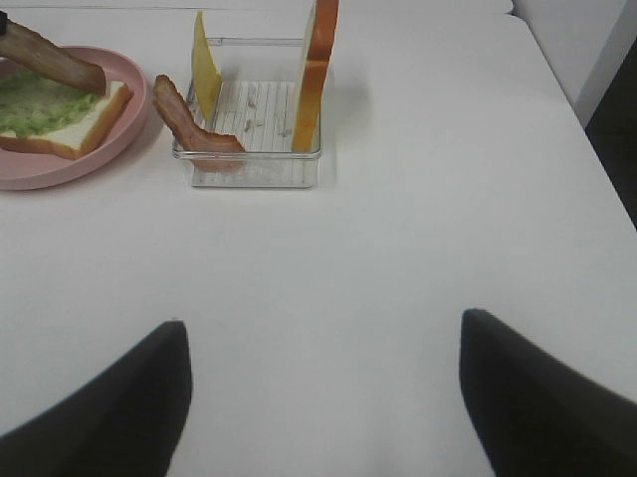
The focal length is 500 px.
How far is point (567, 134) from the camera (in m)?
0.524
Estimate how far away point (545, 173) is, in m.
0.488
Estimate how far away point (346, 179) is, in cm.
48.0
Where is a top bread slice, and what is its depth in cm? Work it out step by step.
Pixel: (321, 25)
Opposite edges: (299, 72), (325, 77)
Size in the image = sqrt((325 - 299)^2 + (77 - 72)^2) = 26 px
Actual size ≈ 2.3 cm
Distance = focal length * actual size / size in the image = 500 * 2.3 / 26 = 44.2 cm
